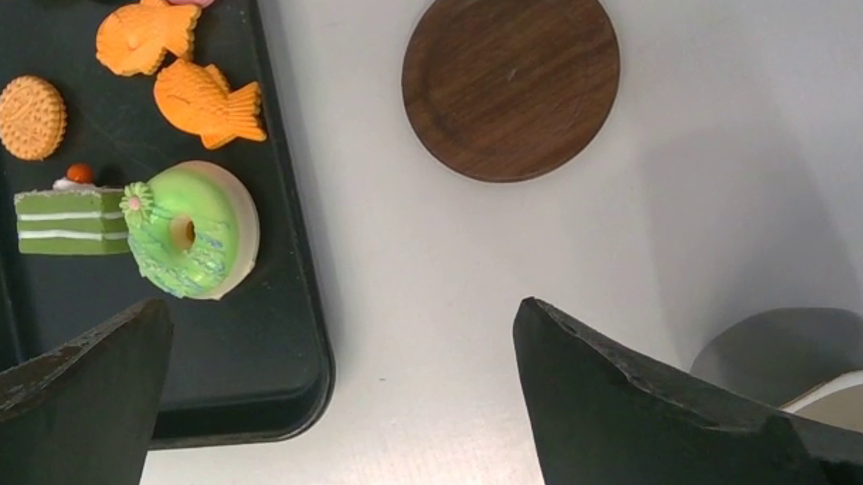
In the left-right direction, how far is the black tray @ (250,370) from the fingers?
0.050 meters to the left, roughly.
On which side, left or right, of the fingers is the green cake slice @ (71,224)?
The green cake slice @ (71,224)? left.
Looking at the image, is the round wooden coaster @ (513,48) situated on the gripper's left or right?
Hmm, right.
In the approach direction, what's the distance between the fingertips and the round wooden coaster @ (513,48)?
Close to 0.138 meters.
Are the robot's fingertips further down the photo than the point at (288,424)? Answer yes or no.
No.
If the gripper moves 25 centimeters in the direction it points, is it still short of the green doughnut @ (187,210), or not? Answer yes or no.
No.
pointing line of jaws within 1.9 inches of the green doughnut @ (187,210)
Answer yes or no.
No.
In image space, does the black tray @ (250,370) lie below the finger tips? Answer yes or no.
Yes.
